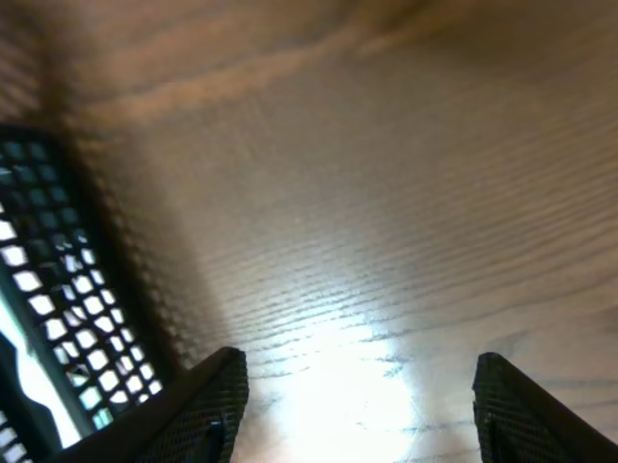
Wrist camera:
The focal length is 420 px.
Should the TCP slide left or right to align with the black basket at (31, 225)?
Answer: Easy: left.
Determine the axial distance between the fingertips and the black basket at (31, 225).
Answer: 4.1in forward.
